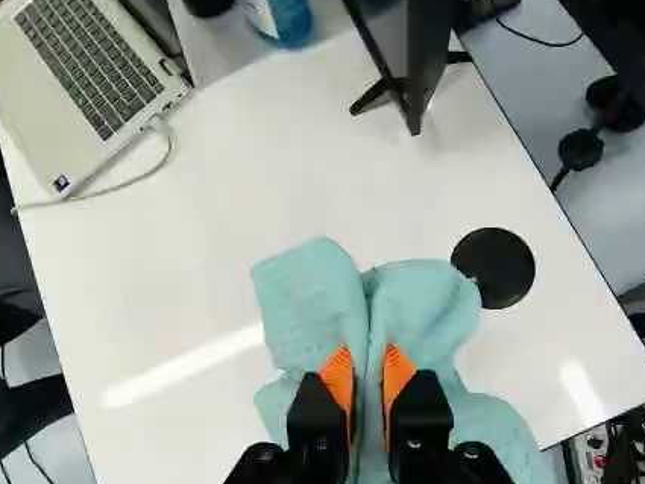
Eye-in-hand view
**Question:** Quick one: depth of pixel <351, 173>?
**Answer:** 442 mm.

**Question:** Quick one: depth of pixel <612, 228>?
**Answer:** 1070 mm.

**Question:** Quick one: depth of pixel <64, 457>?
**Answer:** 1247 mm.

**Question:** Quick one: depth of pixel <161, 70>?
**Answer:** 524 mm.

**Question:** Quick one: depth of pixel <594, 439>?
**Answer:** 795 mm.

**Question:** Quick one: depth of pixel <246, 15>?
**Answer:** 498 mm.

